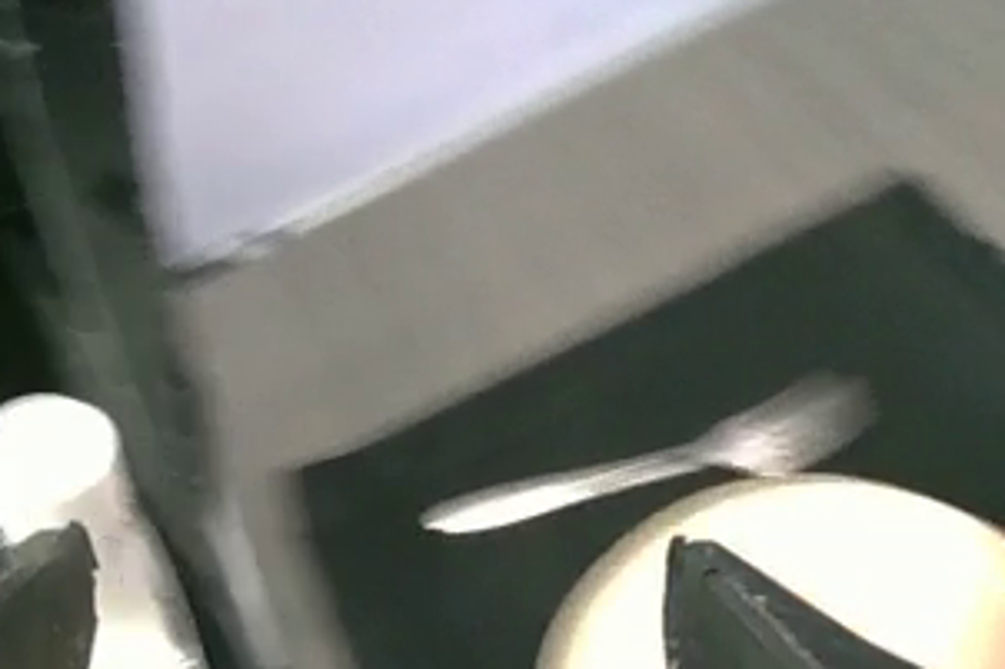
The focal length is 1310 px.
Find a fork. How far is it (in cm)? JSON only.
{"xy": [800, 424], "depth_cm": 57.9}
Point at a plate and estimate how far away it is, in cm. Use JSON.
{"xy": [926, 580], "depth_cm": 51.4}
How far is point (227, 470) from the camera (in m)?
0.676
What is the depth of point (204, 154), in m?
0.805
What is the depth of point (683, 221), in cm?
68.0
